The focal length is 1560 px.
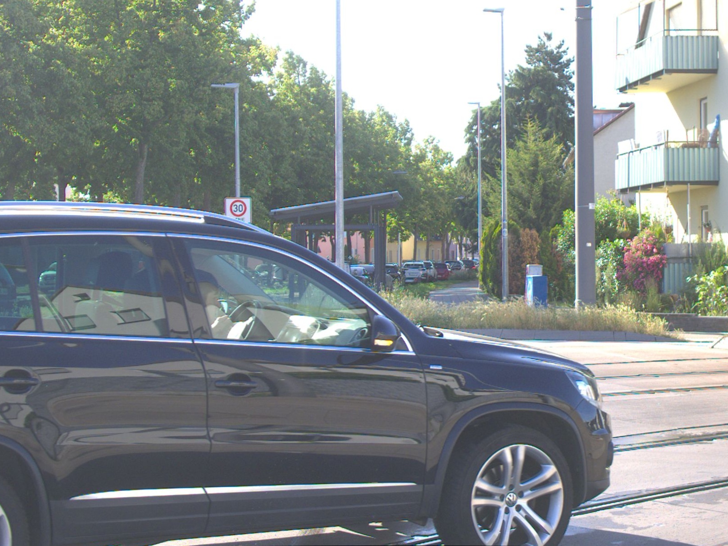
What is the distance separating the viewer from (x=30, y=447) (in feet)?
19.9

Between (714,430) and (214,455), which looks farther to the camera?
(714,430)

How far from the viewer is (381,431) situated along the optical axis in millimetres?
6752

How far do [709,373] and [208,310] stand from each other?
11.1m

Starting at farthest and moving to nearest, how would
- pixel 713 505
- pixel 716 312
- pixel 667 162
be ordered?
pixel 667 162 → pixel 716 312 → pixel 713 505

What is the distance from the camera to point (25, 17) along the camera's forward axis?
43.9m

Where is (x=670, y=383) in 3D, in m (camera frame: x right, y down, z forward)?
(3.30, 1.18, 16.75)

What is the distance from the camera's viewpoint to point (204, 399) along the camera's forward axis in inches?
253

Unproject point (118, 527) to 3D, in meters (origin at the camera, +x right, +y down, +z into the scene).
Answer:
(-0.99, 1.02, 6.30)

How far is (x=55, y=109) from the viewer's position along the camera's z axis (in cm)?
4696

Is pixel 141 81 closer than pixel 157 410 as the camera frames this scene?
No

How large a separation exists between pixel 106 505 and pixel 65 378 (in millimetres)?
539

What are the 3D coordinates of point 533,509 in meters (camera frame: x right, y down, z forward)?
(0.78, 1.08, 7.16)

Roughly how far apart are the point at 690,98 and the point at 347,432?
1448 inches

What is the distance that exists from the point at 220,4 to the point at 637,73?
77.4ft

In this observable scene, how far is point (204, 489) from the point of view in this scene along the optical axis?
637 cm

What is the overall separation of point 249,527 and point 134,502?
0.51 m

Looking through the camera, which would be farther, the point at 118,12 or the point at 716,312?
the point at 118,12

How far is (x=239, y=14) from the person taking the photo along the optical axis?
60262 mm

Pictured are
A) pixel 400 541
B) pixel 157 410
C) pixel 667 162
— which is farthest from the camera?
pixel 667 162

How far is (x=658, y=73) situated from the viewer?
39.9 meters

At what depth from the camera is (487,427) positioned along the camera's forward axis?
24.1 ft

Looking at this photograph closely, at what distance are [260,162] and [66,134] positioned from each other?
15.6 metres
